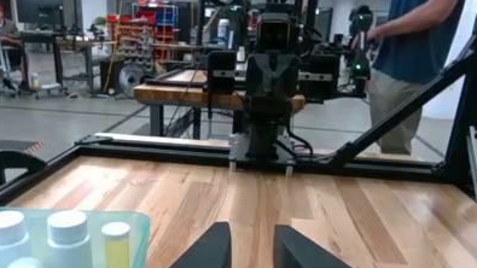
fingertip advance needed to reach the white cap near column 4, row 227 ... 8.7 in.
fingertips → the pill bottle near column 116, row 229 ... 11.5 in.
required lateral move for the white cap near column 4, row 227 ... Left.
